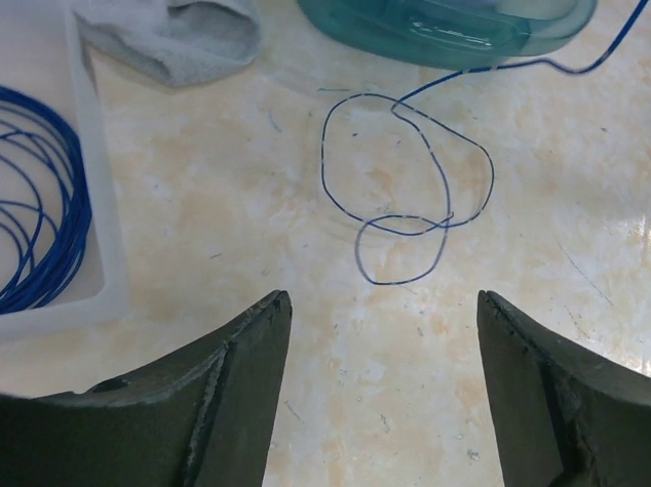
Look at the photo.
how far is the grey cloth at [186, 40] off the gripper centerline, left or right?
Left: 13.2cm.
If we only count the gripper's forward direction, how far is the grey cloth at [186, 40] from the fingertips?
21.4cm.
